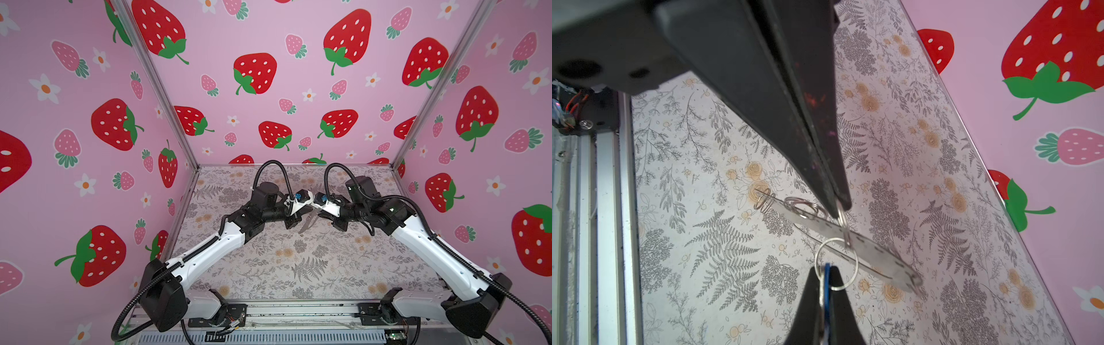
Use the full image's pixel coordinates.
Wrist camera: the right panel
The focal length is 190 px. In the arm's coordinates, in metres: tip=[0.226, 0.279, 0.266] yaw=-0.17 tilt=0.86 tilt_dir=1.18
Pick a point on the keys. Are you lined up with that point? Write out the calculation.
Keys: pixel (827, 282)
Spot straight below the gripper: (786, 256)
Error right in the image ≈ -0.002 m
Error up in the image ≈ 0.001 m
Image right, in the arm's axes = (cos(yaw), sin(yaw)) = (cos(-0.17), sin(-0.17)) = (0.986, -0.169)
Image up, in the arm's axes = (-sin(yaw), cos(yaw)) = (0.169, 0.986)
Move = error right × image right + error up × image up = -0.002 × (0.986, -0.169) + 0.001 × (0.169, 0.986) = (-0.002, 0.001) m
Target = tip + move = (0.226, 0.279) + (-0.002, 0.001) = (0.224, 0.280) m
Length of the move = √((-0.002)² + 0.001²) = 0.002 m
Lined up (within 0.02 m)? 0.002 < 0.02, so yes
